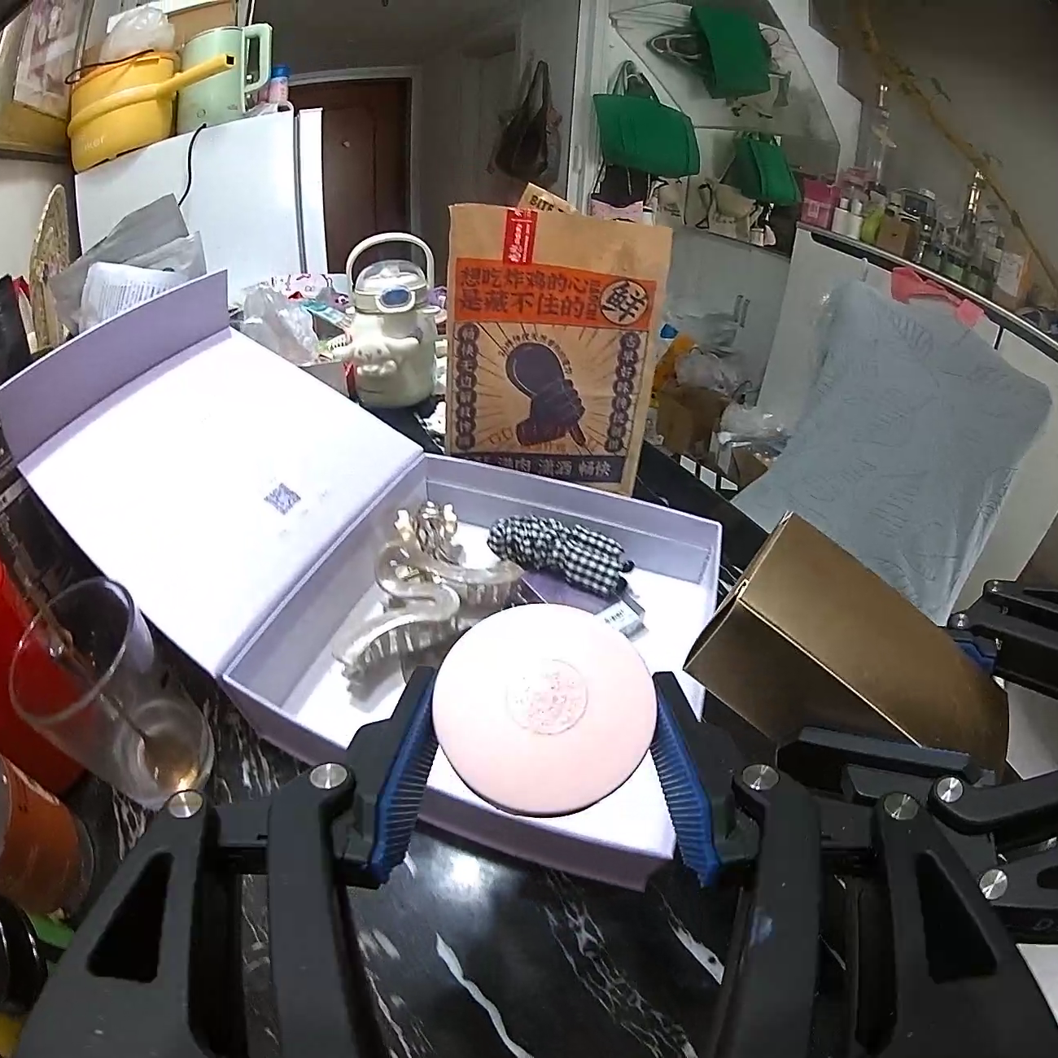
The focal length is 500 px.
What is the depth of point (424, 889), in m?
0.19
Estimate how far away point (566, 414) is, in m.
0.36
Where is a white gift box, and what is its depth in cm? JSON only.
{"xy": [226, 487], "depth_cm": 26.4}
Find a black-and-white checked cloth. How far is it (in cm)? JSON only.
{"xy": [588, 560], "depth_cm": 31.2}
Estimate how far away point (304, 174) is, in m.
0.68
